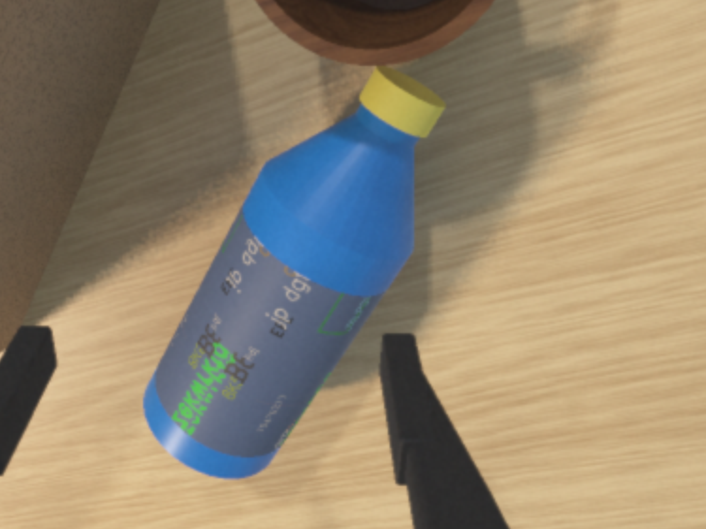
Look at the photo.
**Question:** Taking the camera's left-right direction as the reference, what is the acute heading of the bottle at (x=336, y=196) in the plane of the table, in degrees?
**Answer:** 60 deg.

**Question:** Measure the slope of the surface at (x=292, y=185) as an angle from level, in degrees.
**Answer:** 49 deg.

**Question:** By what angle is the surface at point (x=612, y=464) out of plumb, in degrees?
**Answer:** 90 deg.

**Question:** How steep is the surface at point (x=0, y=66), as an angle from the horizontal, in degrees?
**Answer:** 90 deg.

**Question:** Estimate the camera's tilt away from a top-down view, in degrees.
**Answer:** 25 deg.

